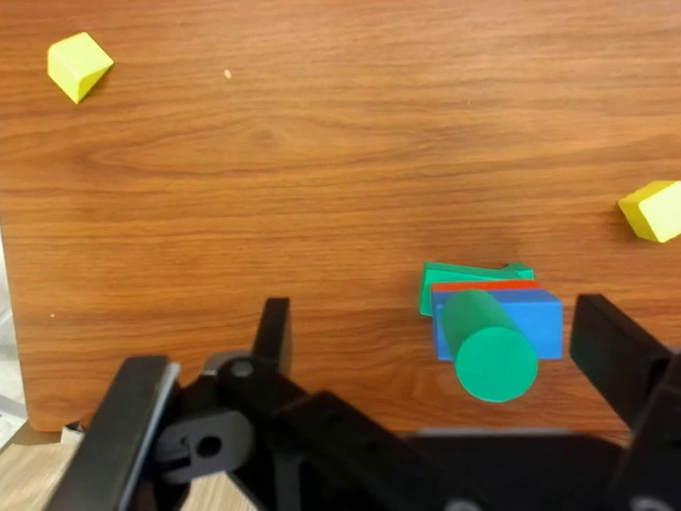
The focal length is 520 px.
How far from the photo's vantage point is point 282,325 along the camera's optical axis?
136 millimetres

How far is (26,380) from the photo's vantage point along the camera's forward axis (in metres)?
0.418

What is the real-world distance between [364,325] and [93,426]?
294 millimetres

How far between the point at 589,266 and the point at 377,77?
0.196 m

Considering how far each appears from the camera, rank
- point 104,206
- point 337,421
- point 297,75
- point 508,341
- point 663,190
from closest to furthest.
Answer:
point 337,421
point 508,341
point 663,190
point 297,75
point 104,206

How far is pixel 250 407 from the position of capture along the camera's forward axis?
10.2 cm

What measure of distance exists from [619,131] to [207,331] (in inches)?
12.70

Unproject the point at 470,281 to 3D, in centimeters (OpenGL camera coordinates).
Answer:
(7.8, -1.5, -30.9)

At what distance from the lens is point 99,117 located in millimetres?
379

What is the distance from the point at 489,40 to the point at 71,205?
0.321m

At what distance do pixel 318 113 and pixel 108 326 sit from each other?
0.747 ft

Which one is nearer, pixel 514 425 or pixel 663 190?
pixel 663 190

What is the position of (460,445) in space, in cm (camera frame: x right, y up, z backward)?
(2.2, -3.4, -9.4)

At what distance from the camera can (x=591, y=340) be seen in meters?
0.149

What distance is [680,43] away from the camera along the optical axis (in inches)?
13.08

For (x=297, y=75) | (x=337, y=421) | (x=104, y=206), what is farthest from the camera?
(x=104, y=206)

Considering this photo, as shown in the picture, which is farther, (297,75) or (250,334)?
(250,334)

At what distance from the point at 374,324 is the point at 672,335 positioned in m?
0.208

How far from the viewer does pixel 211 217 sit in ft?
1.251

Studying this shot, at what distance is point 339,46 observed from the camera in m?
0.355

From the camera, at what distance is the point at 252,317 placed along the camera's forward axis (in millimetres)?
389

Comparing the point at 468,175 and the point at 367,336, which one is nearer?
the point at 468,175

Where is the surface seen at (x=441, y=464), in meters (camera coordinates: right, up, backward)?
(0.015, -0.032, -0.078)
